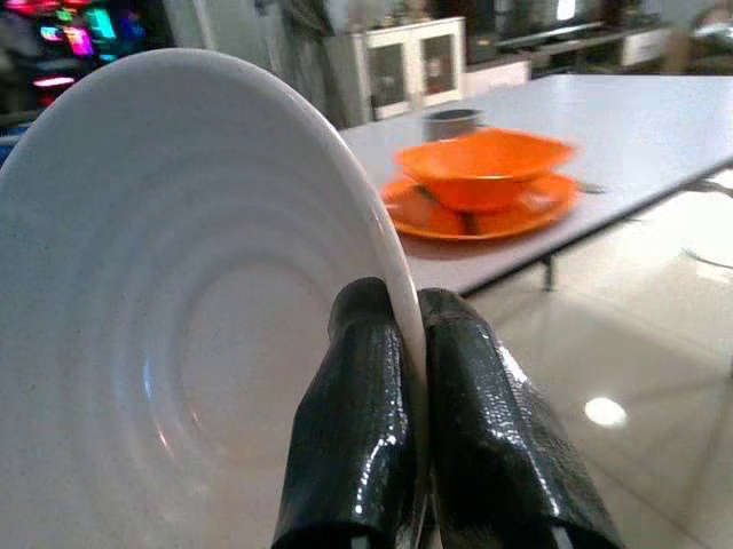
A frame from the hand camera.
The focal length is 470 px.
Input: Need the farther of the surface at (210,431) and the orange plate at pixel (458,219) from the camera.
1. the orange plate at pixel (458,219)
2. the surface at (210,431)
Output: 1
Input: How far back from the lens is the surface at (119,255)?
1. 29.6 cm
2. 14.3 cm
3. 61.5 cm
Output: 2
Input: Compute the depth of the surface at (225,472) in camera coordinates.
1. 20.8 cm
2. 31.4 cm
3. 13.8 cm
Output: 3
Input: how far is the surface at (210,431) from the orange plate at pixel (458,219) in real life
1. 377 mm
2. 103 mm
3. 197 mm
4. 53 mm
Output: 1
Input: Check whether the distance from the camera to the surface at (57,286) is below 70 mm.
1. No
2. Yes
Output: 1
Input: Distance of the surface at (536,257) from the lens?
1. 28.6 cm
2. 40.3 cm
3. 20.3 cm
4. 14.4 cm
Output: 2
